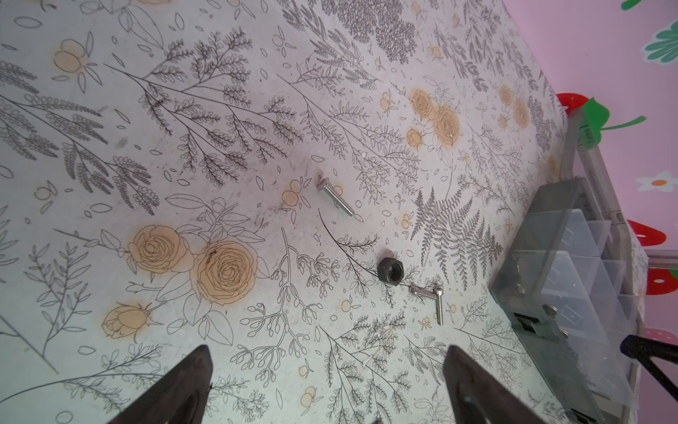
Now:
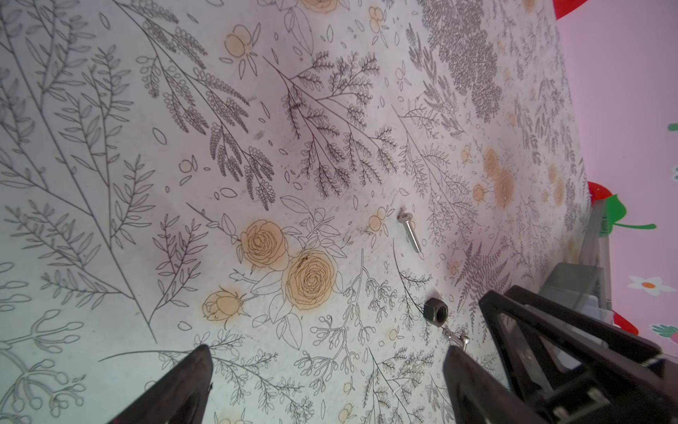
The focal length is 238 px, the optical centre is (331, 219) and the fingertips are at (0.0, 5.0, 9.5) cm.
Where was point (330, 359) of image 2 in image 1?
[274, 346]
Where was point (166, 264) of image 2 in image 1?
[47, 294]
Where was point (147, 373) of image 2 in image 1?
[55, 405]
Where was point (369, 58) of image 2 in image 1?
[235, 34]
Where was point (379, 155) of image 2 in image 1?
[276, 129]
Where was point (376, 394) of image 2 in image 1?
[341, 370]
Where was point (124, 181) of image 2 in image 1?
out of view
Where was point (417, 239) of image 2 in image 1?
[348, 202]
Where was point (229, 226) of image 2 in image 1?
[111, 240]
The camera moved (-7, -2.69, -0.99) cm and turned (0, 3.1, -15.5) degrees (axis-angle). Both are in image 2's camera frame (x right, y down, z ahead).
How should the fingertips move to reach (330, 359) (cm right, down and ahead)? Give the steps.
Same point in image 1: (274, 346)
Lens distortion: small
Corrected for the turn = (274, 346) rotated by (0, -3.1, 15.5) degrees = (228, 326)
Disparity in x = 228 - 330 = -102 px
Pixels from centre = 228 - 331 = -103 px
Depth = (focal length · move right - pixels from centre · move ahead) / disparity = (238 · (-7) - (-103) · (-0.99)) / (-102) = (-1666 - 101.97) / (-102) = -1767.97 / (-102) = 17.3 cm
Right of the camera ≈ 0.0 cm
Down from the camera ≈ 9.5 cm
Offset = (right, down, depth) - fingertips = (0.0, 9.5, 17.3) - (0.0, 5.0, 9.5) = (0.0, 4.5, 7.8) cm
Between the fingers? no
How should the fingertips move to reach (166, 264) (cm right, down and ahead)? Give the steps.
Same point in image 1: (47, 294)
Lens distortion: small
Corrected for the turn = (47, 294) rotated by (0, -3.1, 15.5) degrees = (3, 213)
Disparity in x = 3 - 166 = -163 px
Pixels from centre = 3 - 331 = -328 px
Depth = (focal length · move right - pixels from centre · move ahead) / disparity = (238 · (-7) - (-328) · (-0.99)) / (-163) = (-1666 - 324.72) / (-163) = -1990.72 / (-163) = 12.2 cm
Right of the camera = (x - centre x) · depth / focal length = (166 - 331) · 12.2 / 238 = -8.5 cm
Down from the camera = (y - centre y) · depth / focal length = (264 - 219) · 12.2 / 238 = 2.3 cm
Offset = (right, down, depth) - fingertips = (-8.5, 2.3, 12.2) - (0.0, 5.0, 9.5) = (-8.5, -2.7, 2.7) cm
Between the fingers? no
